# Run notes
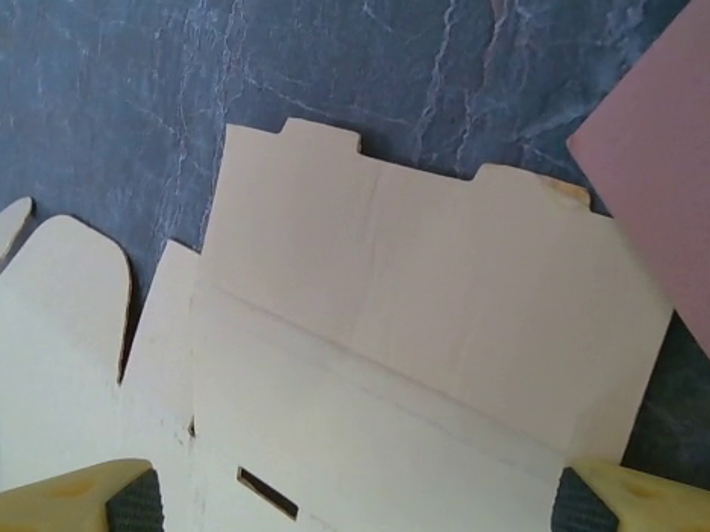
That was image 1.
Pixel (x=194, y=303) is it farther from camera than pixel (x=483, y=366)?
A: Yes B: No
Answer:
A: Yes
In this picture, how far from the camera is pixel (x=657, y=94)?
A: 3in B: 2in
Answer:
A: 3in
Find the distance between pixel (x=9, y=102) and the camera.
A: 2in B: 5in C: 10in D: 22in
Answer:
C: 10in
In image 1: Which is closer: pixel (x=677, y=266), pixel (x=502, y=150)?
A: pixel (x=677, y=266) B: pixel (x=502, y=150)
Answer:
A: pixel (x=677, y=266)
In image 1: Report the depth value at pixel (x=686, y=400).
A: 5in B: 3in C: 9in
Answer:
B: 3in
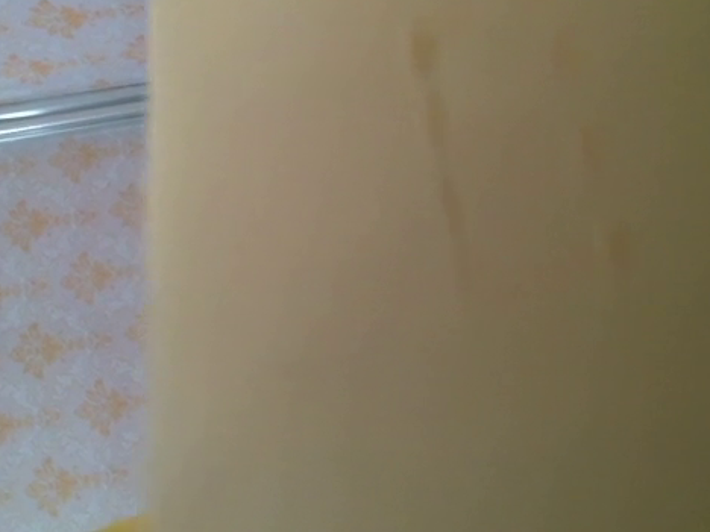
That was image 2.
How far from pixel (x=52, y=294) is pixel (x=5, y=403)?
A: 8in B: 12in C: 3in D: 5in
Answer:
D: 5in
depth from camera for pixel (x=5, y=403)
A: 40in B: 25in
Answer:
B: 25in
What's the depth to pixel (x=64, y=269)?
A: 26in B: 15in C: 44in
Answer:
A: 26in
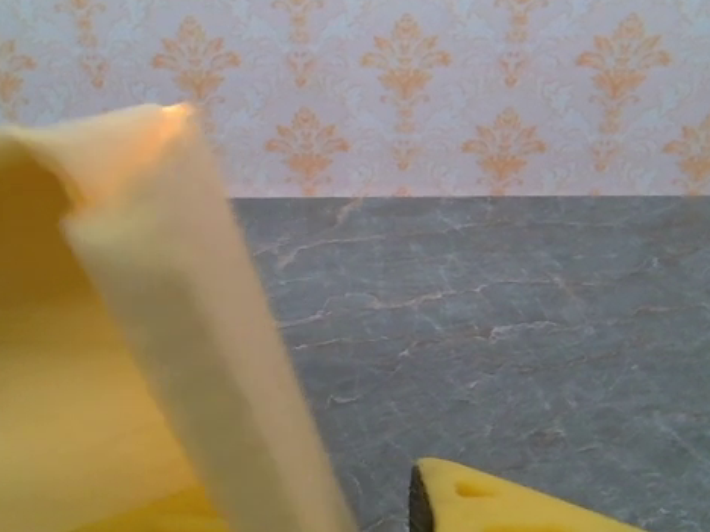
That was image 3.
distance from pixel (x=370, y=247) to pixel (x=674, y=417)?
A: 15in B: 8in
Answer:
B: 8in
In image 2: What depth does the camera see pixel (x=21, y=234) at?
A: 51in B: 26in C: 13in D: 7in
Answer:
B: 26in
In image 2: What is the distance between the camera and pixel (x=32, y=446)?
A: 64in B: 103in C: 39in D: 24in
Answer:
D: 24in
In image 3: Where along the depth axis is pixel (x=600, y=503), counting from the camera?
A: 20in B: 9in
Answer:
B: 9in
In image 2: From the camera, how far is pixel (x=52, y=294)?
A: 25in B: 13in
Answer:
A: 25in
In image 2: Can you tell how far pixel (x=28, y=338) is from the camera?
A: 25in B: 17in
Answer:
A: 25in
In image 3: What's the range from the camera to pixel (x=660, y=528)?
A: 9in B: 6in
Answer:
A: 9in
